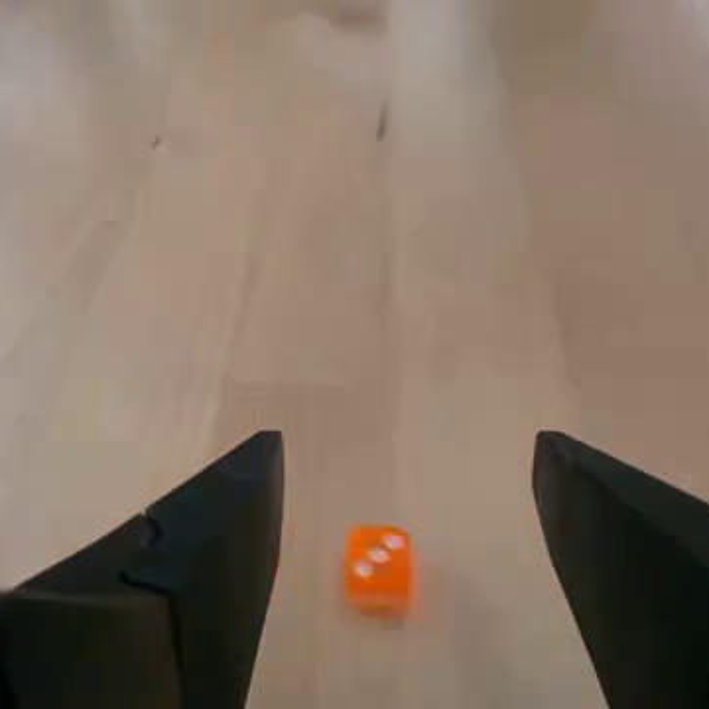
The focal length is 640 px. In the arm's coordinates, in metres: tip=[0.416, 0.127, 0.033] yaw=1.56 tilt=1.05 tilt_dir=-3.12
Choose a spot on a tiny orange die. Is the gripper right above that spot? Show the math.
Tiny orange die: at (379, 564)
Where the gripper would land: (417, 552)
Error right in the picture ≈ -0.008 m
Error up in the picture ≈ -0.002 m
Picture right, in the arm's axes = (cos(yaw), sin(yaw)) = (cos(1.56), sin(1.56)) = (0.011, 1.000)
Picture up, in the arm's axes = (-sin(yaw), cos(yaw)) = (-1.000, 0.011)
Move = error right * picture right + error up * picture up = -0.008 * (0.011, 1.000) + (-0.002) * (-1.000, 0.011) = (0.002, -0.008) m
New position = tip + move = (0.416, 0.127) + (0.002, -0.008) = (0.418, 0.119) m
Distance to move = sqrt(0.002^2 + (-0.008)^2) = 0.008 m
Lined up (within 0.02 m)? 0.008 < 0.02, so yes
